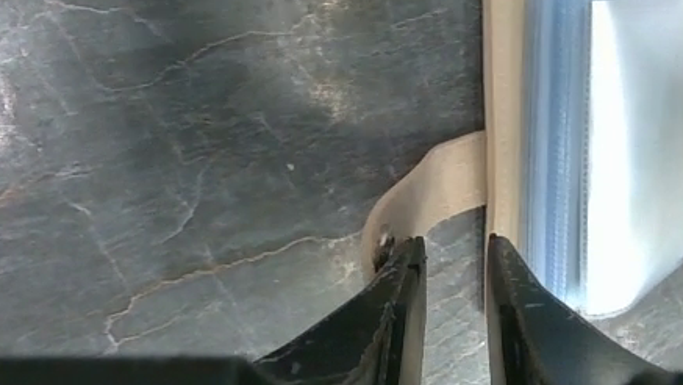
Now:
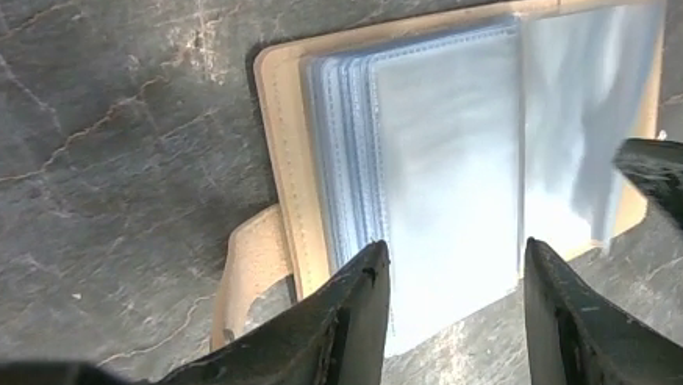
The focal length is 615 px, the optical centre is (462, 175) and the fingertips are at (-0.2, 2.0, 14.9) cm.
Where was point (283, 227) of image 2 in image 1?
[485, 155]
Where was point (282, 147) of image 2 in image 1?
[496, 73]
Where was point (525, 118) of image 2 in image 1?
out of view
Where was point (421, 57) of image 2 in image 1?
[635, 3]
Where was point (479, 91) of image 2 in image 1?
out of view
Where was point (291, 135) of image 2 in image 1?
[506, 62]
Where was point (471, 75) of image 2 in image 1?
[678, 31]
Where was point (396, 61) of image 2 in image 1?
[611, 4]
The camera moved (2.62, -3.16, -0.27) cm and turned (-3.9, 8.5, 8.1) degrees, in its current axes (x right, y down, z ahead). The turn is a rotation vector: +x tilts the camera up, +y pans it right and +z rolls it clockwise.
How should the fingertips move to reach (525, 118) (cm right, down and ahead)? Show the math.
Same point in image 1: out of view, so can't triangulate
Estimated depth ≈ 20.2 cm
Right of the camera = (x − centre x) × depth / focal length = (525 − 462) × 20.2 / 615 = 2.1 cm
Down from the camera = (y − centre y) × depth / focal length = (118 − 175) × 20.2 / 615 = -1.9 cm
From the fingertips = (right, down, depth) − fingertips = (2.1, -1.9, 20.2) − (-0.2, 2.0, 14.9) = (2.3, -3.9, 5.3) cm
Between the fingers? no
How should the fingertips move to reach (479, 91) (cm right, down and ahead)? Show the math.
Same point in image 1: out of view, so can't triangulate
Estimated depth ≈ 18.0 cm
Right of the camera = (x − centre x) × depth / focal length = (479 − 462) × 18.0 / 615 = 0.5 cm
Down from the camera = (y − centre y) × depth / focal length = (91 − 175) × 18.0 / 615 = -2.5 cm
From the fingertips = (right, down, depth) − fingertips = (0.5, -2.5, 18.0) − (-0.2, 2.0, 14.9) = (0.7, -4.5, 3.1) cm
Between the fingers? no
